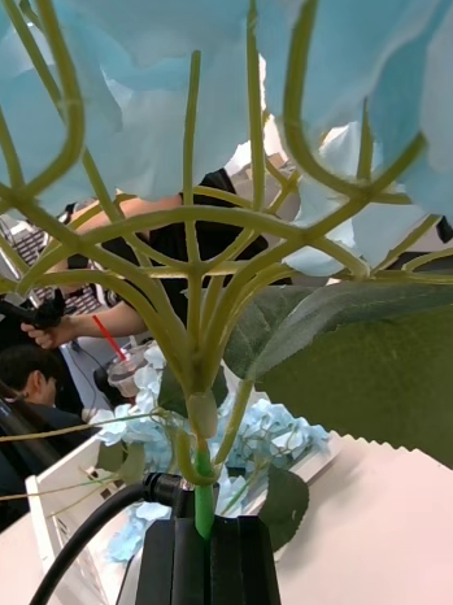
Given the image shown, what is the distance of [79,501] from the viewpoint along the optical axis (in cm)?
75.6

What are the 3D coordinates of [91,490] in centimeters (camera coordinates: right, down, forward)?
(-20.4, 28.2, 76.9)

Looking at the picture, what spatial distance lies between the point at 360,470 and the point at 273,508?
0.405 ft

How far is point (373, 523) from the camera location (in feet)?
1.838

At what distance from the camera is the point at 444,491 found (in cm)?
55.4

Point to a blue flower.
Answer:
[205, 18]

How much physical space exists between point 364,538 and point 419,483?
0.088 m

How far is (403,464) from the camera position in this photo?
61.3 cm

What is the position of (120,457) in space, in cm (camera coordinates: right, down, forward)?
(-16.4, 23.8, 78.5)

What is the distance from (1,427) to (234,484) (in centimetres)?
69.1

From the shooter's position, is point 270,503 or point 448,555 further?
point 270,503

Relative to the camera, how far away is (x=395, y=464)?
24.33 inches

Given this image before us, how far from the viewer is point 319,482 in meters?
0.648

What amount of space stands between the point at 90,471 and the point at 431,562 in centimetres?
48.2

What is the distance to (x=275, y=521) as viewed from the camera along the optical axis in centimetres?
58.4

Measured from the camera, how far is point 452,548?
497 millimetres

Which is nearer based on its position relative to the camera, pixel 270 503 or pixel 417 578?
pixel 417 578

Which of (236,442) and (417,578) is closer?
(417,578)
